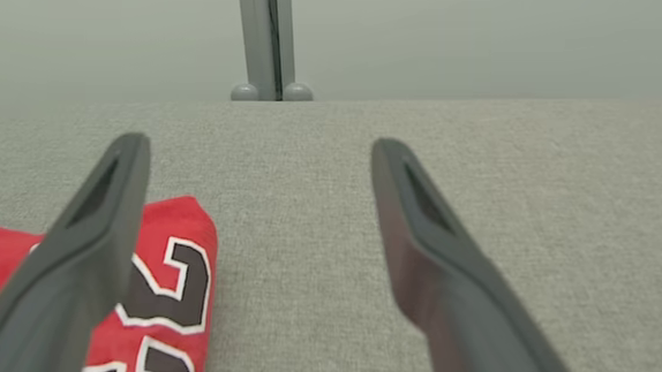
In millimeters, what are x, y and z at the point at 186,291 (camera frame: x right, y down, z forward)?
(-56, 41, 218)

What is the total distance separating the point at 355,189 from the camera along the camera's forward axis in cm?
33.6

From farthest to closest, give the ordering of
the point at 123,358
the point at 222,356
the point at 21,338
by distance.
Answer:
the point at 222,356 → the point at 123,358 → the point at 21,338

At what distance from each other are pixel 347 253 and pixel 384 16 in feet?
1.549

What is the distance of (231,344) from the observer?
0.244 m

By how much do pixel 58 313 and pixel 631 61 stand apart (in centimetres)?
77.0

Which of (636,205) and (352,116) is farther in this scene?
(352,116)

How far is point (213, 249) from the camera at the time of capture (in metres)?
0.245

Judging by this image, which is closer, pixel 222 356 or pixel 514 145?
pixel 222 356

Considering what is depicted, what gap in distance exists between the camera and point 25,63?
752 mm

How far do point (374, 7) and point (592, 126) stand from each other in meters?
0.349

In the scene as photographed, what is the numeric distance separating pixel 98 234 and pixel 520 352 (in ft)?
0.186

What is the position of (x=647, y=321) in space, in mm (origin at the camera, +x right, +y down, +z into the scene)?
(134, 57, 262)

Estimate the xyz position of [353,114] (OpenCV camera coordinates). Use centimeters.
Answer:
(1.6, -5.5, 42.8)

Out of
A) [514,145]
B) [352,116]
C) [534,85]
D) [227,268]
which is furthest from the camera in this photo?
[534,85]

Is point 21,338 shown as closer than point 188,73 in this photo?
Yes

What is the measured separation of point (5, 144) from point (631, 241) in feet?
1.328

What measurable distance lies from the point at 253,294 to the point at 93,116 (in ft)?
0.819

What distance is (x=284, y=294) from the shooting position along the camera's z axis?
0.266m

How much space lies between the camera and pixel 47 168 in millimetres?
356

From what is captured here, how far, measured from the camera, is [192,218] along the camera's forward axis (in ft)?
0.800

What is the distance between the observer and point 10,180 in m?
0.346

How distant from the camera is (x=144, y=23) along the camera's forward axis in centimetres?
70.7
